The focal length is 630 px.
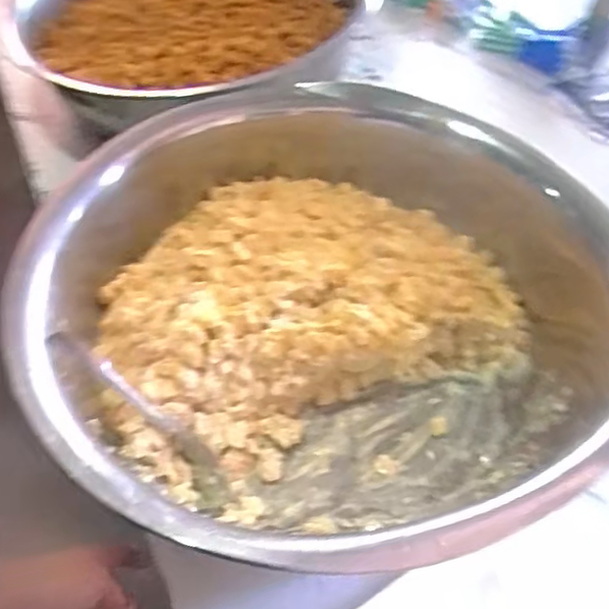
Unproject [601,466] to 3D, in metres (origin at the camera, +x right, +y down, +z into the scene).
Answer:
(0.211, 0.115, 0.457)

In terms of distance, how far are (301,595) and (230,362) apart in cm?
21.5

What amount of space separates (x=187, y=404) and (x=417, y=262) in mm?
283

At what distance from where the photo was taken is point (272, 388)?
0.625 metres

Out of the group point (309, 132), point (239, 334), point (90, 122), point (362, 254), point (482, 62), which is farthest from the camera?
point (482, 62)

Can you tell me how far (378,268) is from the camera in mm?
659

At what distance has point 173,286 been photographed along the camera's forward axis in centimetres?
65.1

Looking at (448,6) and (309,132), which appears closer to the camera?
(309,132)

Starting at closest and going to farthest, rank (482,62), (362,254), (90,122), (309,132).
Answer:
1. (362,254)
2. (309,132)
3. (90,122)
4. (482,62)

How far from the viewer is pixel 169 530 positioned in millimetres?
411

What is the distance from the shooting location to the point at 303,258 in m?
0.673

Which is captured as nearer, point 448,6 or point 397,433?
point 397,433

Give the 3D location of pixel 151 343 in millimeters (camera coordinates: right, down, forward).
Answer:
(-146, 37, 599)

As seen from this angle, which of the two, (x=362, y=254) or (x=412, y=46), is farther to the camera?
(x=412, y=46)

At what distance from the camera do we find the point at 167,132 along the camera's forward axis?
2.381 feet

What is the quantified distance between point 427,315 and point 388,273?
0.191 feet

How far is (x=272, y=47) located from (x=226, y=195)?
0.343 m

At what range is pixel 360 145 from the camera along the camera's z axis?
809 millimetres

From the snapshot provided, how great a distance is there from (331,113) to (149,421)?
442 millimetres

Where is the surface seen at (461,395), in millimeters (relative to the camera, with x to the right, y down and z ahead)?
(169, 98, 687)

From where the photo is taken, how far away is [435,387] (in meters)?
0.694

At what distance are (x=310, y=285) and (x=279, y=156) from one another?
227mm

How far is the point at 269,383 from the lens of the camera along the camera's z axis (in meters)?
0.621
